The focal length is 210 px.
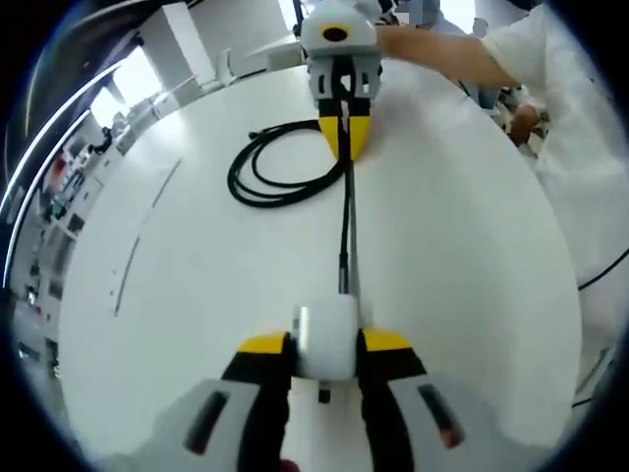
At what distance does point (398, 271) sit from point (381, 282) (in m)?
0.015

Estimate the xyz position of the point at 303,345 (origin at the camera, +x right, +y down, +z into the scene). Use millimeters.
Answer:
(-8, 54, 92)

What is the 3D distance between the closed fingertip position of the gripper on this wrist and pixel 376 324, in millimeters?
43

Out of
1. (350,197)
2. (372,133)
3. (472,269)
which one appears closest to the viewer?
(472,269)

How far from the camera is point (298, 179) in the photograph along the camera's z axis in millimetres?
208

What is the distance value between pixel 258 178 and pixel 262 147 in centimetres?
6.5

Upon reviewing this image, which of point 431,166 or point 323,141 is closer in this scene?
point 431,166

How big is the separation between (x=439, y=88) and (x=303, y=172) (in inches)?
14.29

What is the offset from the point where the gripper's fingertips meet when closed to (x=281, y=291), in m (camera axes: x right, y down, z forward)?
(-0.026, -0.008, 0.027)

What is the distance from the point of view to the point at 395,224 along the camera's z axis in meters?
0.161

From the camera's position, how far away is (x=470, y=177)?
0.561ft

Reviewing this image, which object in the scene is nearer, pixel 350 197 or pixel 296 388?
pixel 296 388

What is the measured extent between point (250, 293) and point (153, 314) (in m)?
0.129

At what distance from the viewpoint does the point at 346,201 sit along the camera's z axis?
17.9 centimetres

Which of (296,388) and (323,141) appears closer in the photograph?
(296,388)

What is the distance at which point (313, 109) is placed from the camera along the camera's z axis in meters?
0.289

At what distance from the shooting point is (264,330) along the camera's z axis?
0.452 feet

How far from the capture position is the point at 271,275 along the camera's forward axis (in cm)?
15.9

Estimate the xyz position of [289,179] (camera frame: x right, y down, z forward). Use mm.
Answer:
(-31, -59, 211)

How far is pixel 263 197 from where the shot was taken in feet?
0.658

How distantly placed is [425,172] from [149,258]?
33.7 cm

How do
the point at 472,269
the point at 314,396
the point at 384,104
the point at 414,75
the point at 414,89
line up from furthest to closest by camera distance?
the point at 414,75
the point at 414,89
the point at 384,104
the point at 472,269
the point at 314,396

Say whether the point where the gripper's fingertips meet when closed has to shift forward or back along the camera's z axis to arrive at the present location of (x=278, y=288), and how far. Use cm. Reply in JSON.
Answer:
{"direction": "forward", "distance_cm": 2.8}

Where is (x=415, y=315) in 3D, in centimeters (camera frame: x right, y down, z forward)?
(6.6, 5.5, 12.4)

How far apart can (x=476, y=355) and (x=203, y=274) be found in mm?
238

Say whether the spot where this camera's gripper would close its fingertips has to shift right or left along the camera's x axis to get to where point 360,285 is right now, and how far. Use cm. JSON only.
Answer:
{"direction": "right", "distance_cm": 3.2}

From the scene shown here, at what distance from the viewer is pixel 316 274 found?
15.3cm
